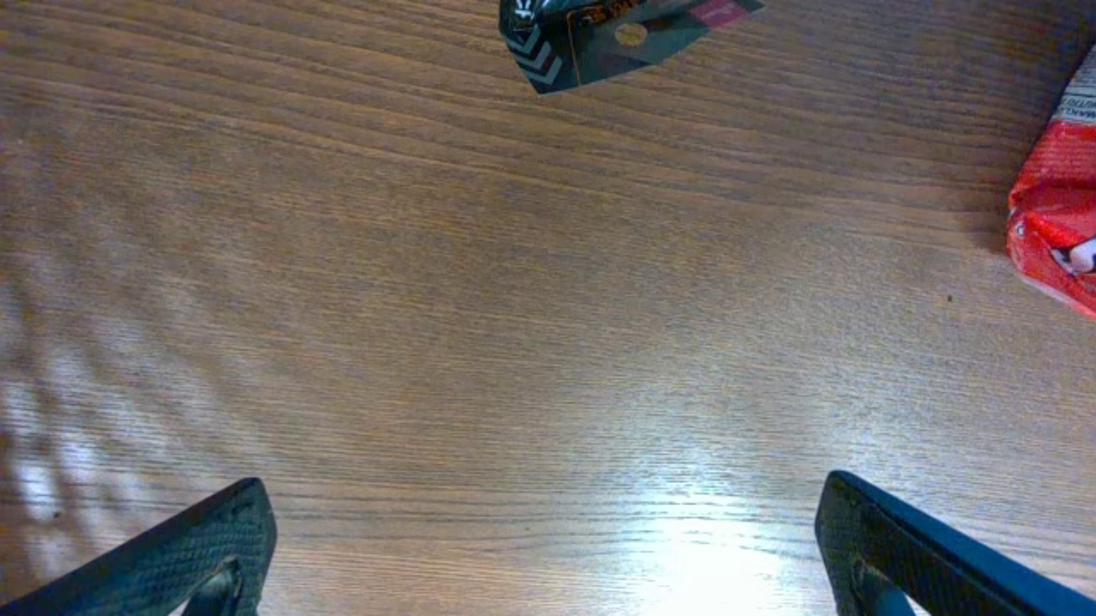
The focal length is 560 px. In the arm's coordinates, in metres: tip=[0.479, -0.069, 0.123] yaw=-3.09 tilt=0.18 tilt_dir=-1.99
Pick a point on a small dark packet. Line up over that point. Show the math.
Small dark packet: pixel (579, 41)
Where the gripper would land: (521, 296)
Error right in the picture: about 0.018 m
Error up in the picture: about 0.088 m
Picture right, in the arm's axes = (cos(yaw), sin(yaw)) = (cos(-3.09), sin(-3.09)) = (-0.999, -0.052)
Picture up, in the arm's axes = (-sin(yaw), cos(yaw)) = (0.052, -0.999)
Move = error right * picture right + error up * picture up = 0.018 * (-0.999, -0.052) + 0.088 * (0.052, -0.999) = (-0.013, -0.089) m
New position = tip + move = (0.479, -0.069) + (-0.013, -0.089) = (0.466, -0.158) m
Length of the move = sqrt((-0.013)^2 + (-0.089)^2) = 0.090 m
Already lined up (within 0.02 m)? 0.090 >= 0.02, so no
